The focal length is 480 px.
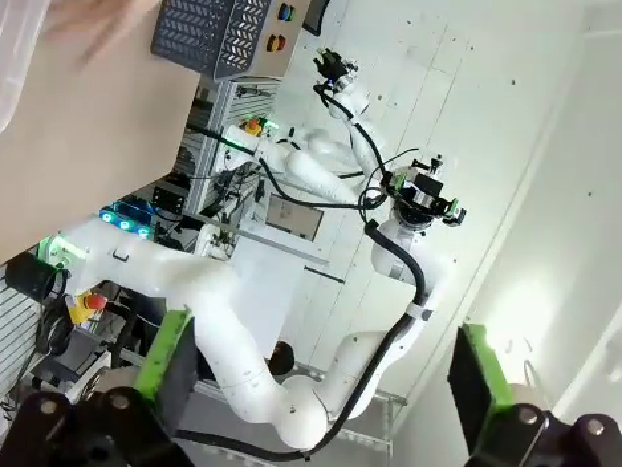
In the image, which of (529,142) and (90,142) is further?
(529,142)

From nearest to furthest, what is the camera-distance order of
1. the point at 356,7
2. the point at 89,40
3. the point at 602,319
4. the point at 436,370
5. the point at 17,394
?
the point at 89,40 < the point at 17,394 < the point at 602,319 < the point at 356,7 < the point at 436,370

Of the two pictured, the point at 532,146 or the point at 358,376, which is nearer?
the point at 358,376

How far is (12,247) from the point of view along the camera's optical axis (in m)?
0.56

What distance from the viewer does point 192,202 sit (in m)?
2.09

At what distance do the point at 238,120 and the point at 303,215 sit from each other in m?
0.85

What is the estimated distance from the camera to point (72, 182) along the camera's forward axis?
66.3cm

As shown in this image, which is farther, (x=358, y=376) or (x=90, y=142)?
(x=358, y=376)

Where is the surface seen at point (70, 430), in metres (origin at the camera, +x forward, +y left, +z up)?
(0.089, 0.051, -0.043)

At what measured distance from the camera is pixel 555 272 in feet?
9.24

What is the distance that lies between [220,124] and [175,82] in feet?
3.56

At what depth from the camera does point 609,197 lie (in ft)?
8.13

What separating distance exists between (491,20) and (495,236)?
5.374 ft

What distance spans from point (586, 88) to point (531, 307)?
1.62m

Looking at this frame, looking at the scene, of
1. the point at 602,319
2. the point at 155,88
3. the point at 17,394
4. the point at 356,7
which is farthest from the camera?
the point at 356,7

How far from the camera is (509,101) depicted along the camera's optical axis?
326.6cm

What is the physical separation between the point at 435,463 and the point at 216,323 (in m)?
3.13

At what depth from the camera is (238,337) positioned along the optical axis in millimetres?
946

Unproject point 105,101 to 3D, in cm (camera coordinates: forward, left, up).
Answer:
(67.4, 31.6, 20.0)

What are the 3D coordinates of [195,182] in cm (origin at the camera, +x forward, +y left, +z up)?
(206.1, 50.5, 22.1)

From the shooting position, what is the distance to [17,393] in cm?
93.5

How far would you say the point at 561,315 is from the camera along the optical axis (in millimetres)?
2612

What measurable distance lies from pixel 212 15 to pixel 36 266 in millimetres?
566
